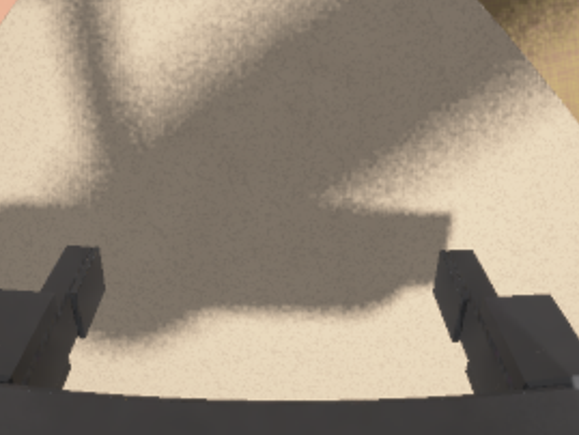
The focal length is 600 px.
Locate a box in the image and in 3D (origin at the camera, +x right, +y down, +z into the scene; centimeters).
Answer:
[259, 136], at (-1.0, -2.6, 19.0)

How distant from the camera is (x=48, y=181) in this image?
198 millimetres

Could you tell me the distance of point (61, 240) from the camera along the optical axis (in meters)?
0.208

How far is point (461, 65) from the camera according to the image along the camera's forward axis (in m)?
0.179

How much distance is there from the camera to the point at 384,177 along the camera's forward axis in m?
0.196

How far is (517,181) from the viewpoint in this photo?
0.197 m

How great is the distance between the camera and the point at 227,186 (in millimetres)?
198
